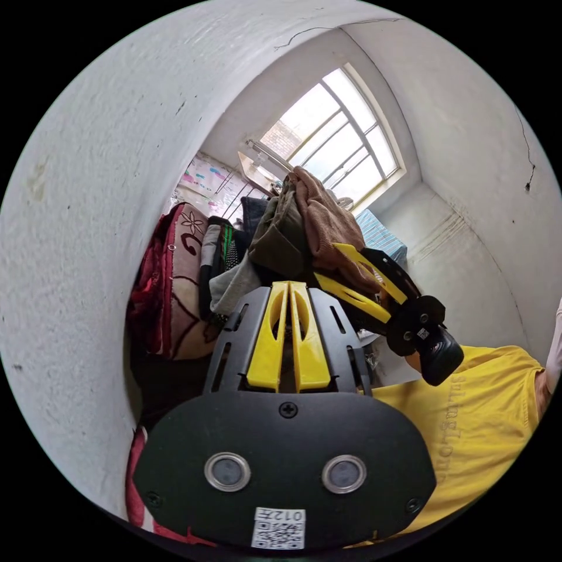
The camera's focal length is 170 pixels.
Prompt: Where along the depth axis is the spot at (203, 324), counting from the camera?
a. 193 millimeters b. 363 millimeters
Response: b

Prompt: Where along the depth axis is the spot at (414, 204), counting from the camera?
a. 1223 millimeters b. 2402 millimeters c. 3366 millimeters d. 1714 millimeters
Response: b

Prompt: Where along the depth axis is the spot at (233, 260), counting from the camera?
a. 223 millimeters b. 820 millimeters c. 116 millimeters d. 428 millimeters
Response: d

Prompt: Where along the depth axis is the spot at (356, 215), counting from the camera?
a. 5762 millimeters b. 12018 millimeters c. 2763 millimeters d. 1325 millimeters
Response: c

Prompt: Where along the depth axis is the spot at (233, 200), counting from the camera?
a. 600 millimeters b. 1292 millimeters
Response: b

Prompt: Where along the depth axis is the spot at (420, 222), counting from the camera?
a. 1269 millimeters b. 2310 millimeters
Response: b

